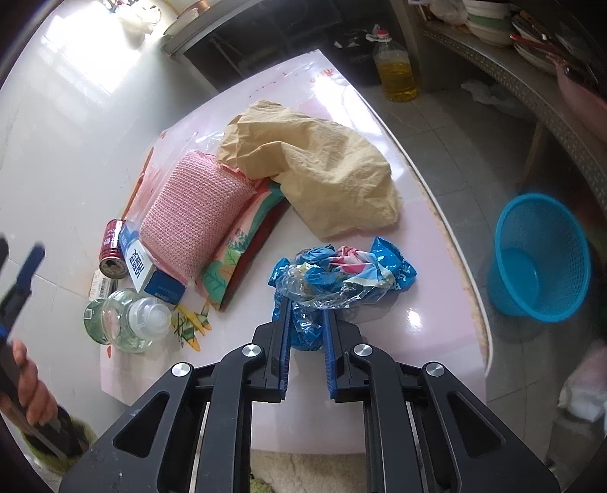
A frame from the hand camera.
1. What's the range from the camera to the surface at (261, 55), in cm? Just the number.
110.3
2. I'm checking: the surface at (167, 380) further than 3cm from the camera? (yes/no)
yes
3. How much farther than the surface at (459, 351) is the surface at (226, 243) from the camera, in cm? Just the number.
8.1
4. Who is nearer to the camera, the surface at (231, 162) or the surface at (349, 52)?
surface at (231, 162)
5. What's the z-distance of the surface at (264, 330) from the camera, in cm? Just the number.
9.8
6. How far is the surface at (459, 351) from the surface at (261, 55), in cm? Just the number.
170.6
7. Estimate the real-world distance between the surface at (264, 330) and the surface at (226, 243). Use cm. Just the number.
12.1
